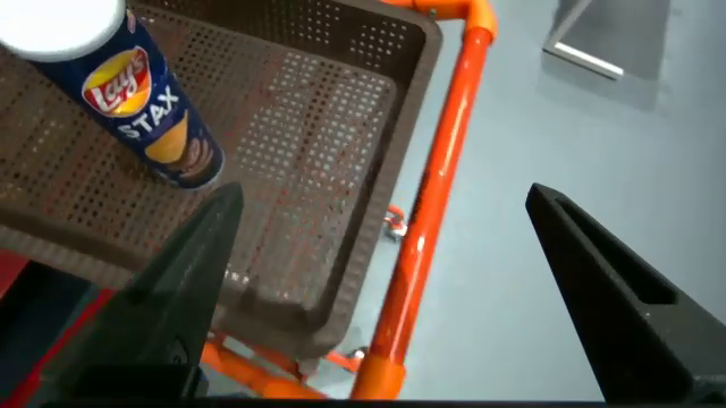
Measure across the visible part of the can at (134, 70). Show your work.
Actual size ≈ 6.5 cm
Edge pixels: (95, 118), (156, 45)
Size in pixels = √((156 - 95)² + (118 - 45)²) = 95 px
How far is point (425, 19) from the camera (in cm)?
37.3
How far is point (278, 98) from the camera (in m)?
0.438
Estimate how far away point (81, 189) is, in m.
0.390
